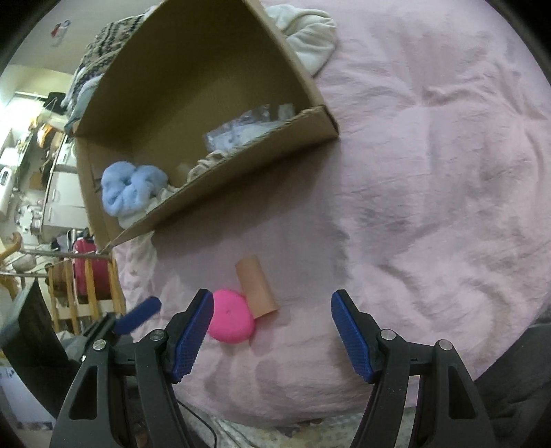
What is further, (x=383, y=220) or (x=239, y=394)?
(x=239, y=394)

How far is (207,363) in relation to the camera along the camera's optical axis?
19.0cm

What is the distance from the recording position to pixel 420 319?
0.10 m

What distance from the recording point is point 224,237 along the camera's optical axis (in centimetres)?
20.0

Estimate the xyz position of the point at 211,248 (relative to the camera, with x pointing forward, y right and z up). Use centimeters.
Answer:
(20.9, -6.3, -1.0)

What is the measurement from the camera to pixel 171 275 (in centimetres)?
24.2

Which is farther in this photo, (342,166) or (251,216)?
(251,216)

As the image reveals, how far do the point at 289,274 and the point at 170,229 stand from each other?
0.17 metres

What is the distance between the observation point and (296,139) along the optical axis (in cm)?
11.6

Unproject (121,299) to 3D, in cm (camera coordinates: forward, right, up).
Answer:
(121.5, -111.4, -44.3)

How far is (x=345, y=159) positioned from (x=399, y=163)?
0.129ft

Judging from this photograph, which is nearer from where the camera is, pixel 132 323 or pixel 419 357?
pixel 419 357

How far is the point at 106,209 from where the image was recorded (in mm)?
195

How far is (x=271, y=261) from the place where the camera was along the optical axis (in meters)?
0.17

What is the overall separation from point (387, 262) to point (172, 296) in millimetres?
242

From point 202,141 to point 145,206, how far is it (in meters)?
0.10

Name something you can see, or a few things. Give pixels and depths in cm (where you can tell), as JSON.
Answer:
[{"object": "pink duck toy", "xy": [228, 320], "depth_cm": 15.8}, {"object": "open cardboard box", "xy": [240, 169]}, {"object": "tan foam cylinder", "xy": [256, 287], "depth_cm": 16.5}, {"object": "clear plastic packet", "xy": [240, 132]}, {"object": "light blue fluffy cloth", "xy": [132, 187], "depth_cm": 20.7}, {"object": "white cloth", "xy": [310, 34]}]

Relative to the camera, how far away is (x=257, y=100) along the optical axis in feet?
0.57
